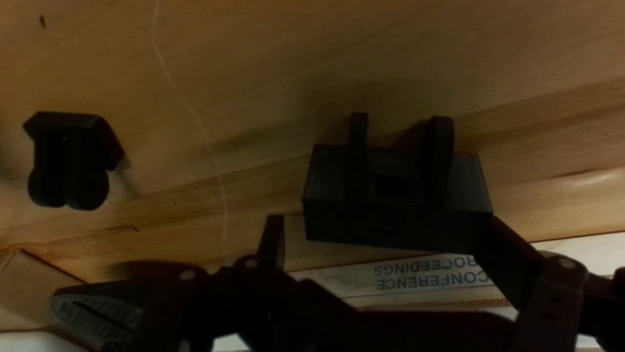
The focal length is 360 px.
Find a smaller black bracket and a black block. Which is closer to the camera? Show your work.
Smaller black bracket: pixel (73, 159), depth ≈ 17.3 cm
Black block: pixel (395, 222), depth ≈ 14.7 cm
Comparison: 14.7 < 17.3
Closer to the camera: black block
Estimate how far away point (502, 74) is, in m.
0.133
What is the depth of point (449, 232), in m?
0.147
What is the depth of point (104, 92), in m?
0.166
